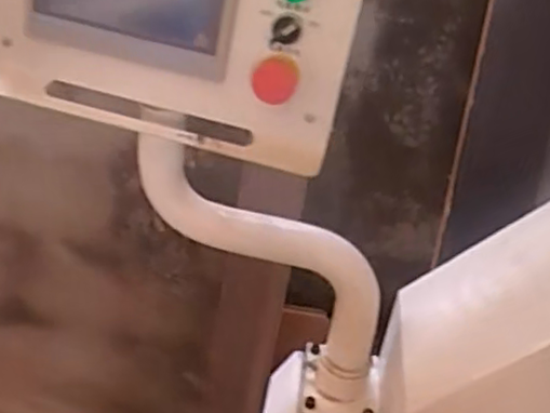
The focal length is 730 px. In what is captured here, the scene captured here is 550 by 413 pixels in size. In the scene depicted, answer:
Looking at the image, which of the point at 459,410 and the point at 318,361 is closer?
the point at 459,410

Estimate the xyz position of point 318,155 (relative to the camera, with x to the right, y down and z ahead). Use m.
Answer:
(0.041, -0.050, 0.692)

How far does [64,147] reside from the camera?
1.284 m

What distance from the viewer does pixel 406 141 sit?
1272mm

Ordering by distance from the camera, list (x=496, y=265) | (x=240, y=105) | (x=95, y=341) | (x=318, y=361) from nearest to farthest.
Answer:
(x=240, y=105) → (x=496, y=265) → (x=318, y=361) → (x=95, y=341)

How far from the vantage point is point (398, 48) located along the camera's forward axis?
1.192 m

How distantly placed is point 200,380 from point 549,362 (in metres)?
1.067

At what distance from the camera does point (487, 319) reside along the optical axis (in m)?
0.732

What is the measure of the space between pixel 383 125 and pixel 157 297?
58.9 cm

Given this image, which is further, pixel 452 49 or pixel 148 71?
pixel 452 49

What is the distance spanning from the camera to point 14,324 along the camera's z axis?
1.593m

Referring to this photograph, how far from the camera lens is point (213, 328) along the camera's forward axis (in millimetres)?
1523

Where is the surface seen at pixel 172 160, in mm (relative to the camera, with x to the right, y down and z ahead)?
(-112, -50, 781)

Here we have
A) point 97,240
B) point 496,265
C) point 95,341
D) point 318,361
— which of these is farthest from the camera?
point 95,341

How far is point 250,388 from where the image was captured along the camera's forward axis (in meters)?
1.598

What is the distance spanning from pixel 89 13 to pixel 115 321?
0.991 meters

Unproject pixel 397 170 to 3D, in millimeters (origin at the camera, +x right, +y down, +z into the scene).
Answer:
(219, -67, 1312)

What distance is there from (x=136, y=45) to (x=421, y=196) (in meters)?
0.777

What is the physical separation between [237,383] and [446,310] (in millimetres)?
889

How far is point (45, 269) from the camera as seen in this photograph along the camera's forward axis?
58.78 inches

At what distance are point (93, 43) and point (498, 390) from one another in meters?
0.495

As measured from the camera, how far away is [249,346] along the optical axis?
1534 mm

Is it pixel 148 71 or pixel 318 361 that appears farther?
pixel 318 361
